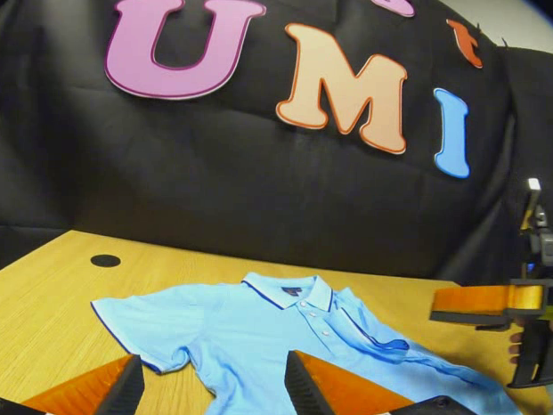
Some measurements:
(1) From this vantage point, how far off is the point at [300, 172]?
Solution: 57.9 cm
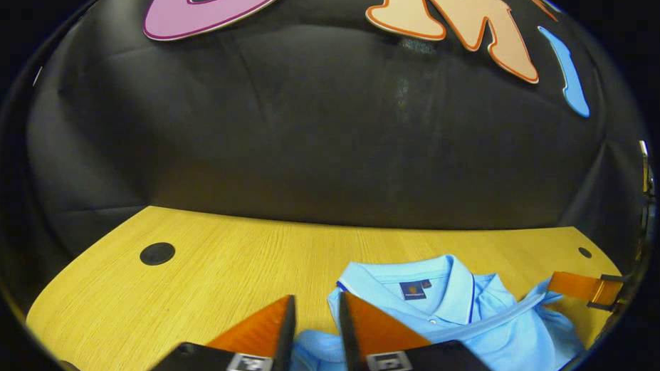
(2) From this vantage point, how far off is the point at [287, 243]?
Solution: 30.1 cm
